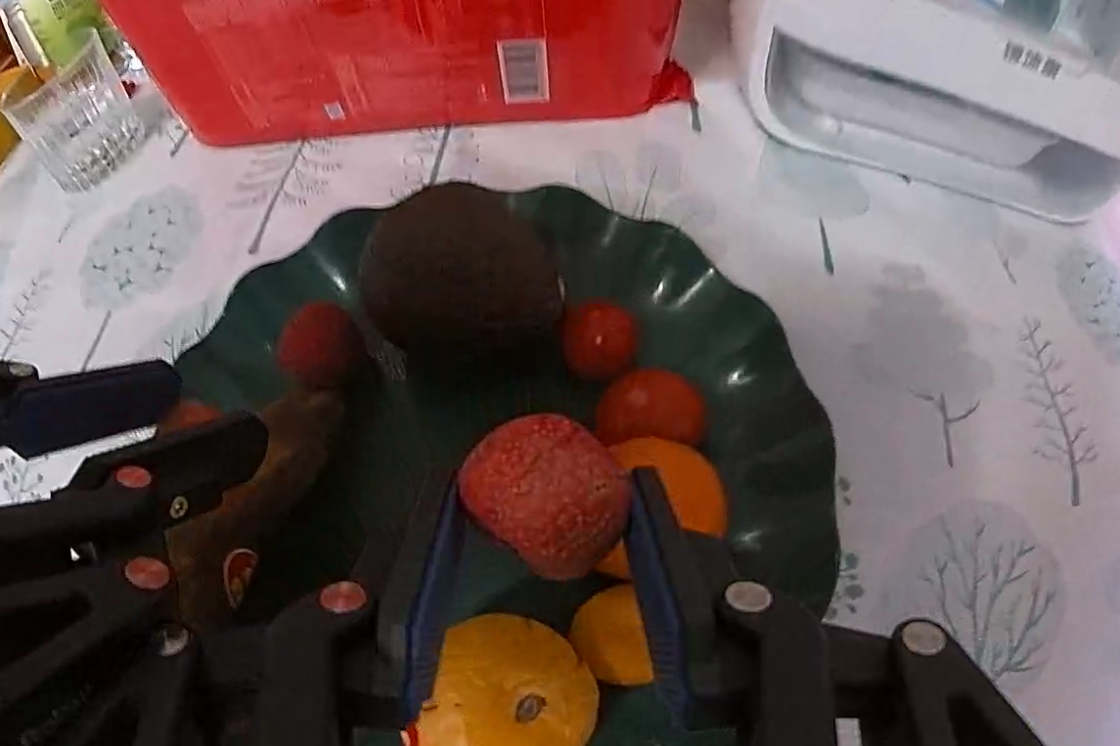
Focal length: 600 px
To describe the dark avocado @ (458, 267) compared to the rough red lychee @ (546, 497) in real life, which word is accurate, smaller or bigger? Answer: bigger
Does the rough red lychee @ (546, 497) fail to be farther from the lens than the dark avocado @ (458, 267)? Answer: yes
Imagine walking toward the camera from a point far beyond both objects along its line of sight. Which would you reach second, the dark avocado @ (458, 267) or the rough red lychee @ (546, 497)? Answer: the rough red lychee
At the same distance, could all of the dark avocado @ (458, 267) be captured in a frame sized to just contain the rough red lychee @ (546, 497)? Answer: no
